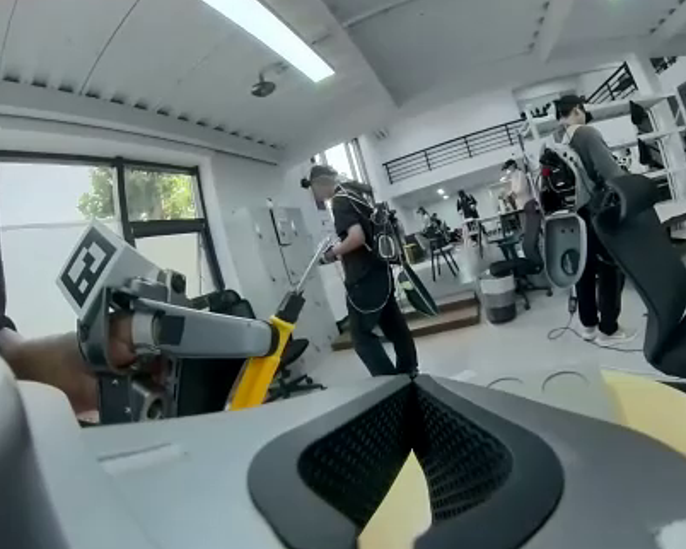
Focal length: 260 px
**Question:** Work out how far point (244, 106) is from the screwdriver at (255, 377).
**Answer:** 3.11 m

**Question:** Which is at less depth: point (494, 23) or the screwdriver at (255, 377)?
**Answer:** the screwdriver at (255, 377)

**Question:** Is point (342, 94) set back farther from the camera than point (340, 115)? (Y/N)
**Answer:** N

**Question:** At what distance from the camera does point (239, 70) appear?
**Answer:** 1.91 m

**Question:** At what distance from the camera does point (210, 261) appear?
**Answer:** 2.97 m

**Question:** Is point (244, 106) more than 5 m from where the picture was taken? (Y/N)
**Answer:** N

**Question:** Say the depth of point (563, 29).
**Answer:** 1.35 m

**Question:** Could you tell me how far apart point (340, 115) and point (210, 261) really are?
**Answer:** 2.39 m

